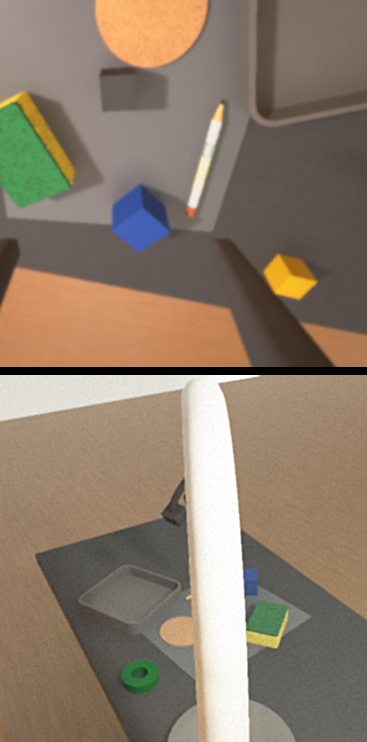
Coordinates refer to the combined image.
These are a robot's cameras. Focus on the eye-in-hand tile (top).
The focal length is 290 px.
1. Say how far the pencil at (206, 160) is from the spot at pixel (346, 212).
20.4 centimeters
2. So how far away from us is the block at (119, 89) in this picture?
24.5 centimeters
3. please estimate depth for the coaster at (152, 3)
23.9 centimeters
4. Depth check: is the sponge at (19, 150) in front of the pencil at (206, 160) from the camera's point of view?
yes
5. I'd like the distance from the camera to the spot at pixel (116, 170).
32.5 centimeters
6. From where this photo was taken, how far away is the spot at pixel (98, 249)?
39.0 centimeters
